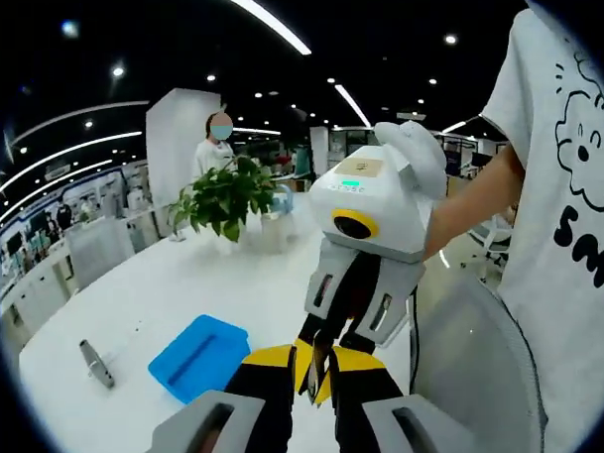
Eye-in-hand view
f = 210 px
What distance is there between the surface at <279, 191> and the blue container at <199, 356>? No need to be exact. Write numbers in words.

Sixty-three centimetres.

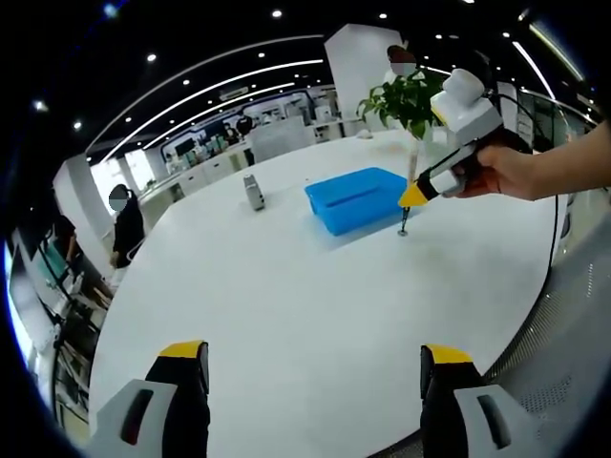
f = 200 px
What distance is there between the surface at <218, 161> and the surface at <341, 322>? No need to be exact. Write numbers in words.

Two hundred sixty centimetres.

